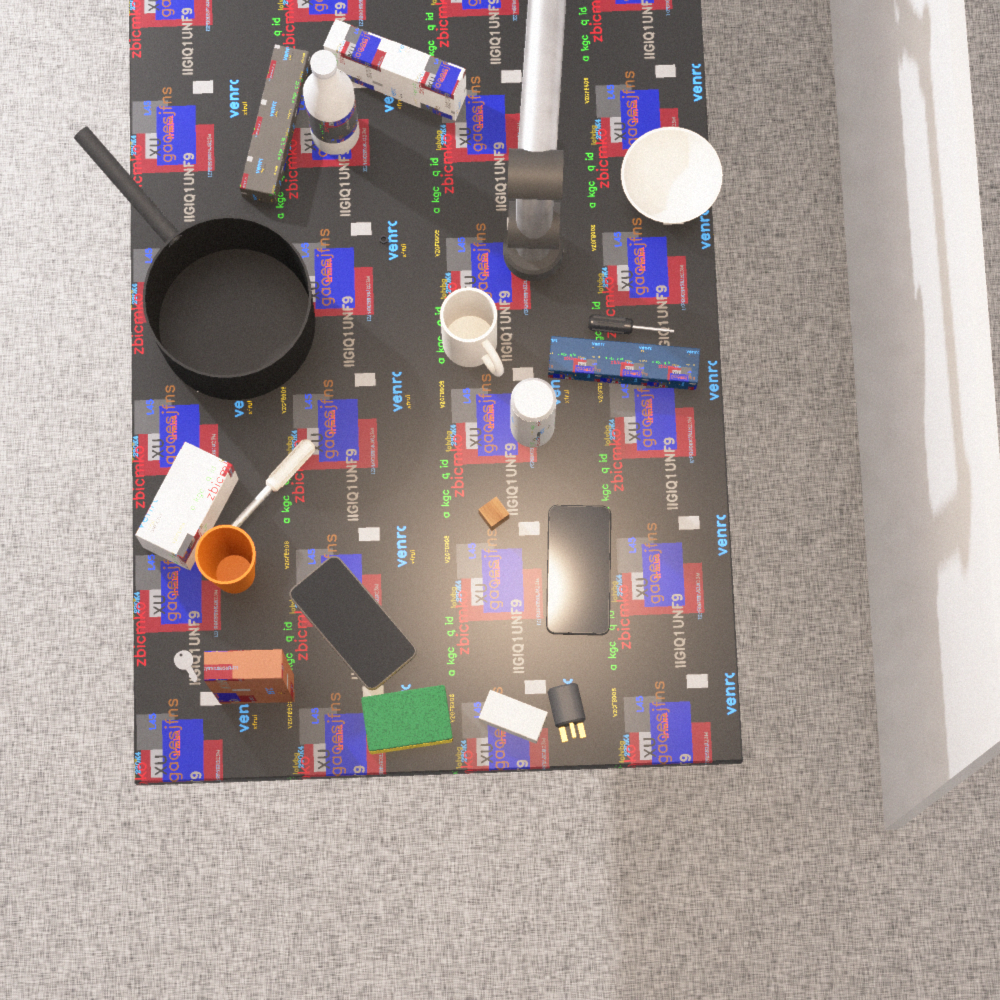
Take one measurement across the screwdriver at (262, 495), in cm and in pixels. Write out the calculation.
True span ≈ 13.6 cm
Opposite edges: (235, 525), (311, 442)
Span in pixels = sqrt((311 - 235)^2 + (525 - 442)^2) = 113 px
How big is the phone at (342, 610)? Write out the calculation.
True span ≈ 15.8 cm
Opposite edges: (310, 573), (395, 673)
Span in pixels = sqrt((395 - 310)^2 + (673 - 573)^2) = 131 px
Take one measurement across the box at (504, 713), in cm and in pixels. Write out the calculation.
True span ≈ 7.3 cm
Opposite edges: (484, 705), (542, 728)
Span in pixels = sqrt((542 - 484)^2 + (728 - 705)^2) = 62 px
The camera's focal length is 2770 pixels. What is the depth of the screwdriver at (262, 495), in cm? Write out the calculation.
Distance from the camera = focal length * true span / span in pixels = 2770 * 13.6 / 113 = 333.4 cm
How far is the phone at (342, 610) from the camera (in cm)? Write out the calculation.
Distance from the camera = focal length * true span / span in pixels = 2770 * 15.8 / 131 = 334.1 cm
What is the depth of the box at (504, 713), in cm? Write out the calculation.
Distance from the camera = focal length * true span / span in pixels = 2770 * 7.3 / 62 = 326.1 cm
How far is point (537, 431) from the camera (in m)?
3.270
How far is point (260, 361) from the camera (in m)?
3.371
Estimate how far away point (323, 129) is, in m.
3.350
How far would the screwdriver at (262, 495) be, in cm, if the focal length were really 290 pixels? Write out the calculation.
Distance from the camera = focal length * true span / span in pixels = 290 * 13.6 / 113 = 34.9 cm
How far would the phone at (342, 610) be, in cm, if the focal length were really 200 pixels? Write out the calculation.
Distance from the camera = focal length * true span / span in pixels = 200 * 15.8 / 131 = 24.1 cm
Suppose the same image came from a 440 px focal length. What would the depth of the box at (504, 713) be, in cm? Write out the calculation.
Distance from the camera = focal length * true span / span in pixels = 440 * 7.3 / 62 = 51.8 cm
